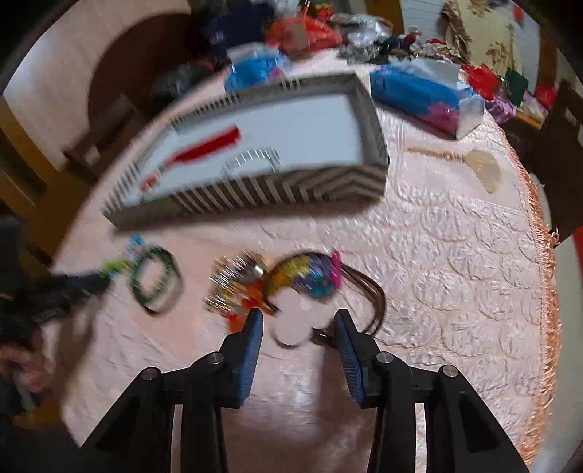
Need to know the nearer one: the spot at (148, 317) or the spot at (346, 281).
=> spot at (346, 281)
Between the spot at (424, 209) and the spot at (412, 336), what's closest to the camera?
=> spot at (412, 336)
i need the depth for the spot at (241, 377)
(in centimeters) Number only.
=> 7.0
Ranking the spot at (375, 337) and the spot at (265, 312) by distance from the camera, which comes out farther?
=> spot at (265, 312)
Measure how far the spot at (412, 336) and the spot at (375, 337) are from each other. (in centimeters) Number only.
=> 2.2
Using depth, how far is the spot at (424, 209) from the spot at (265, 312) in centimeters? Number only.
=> 13.8
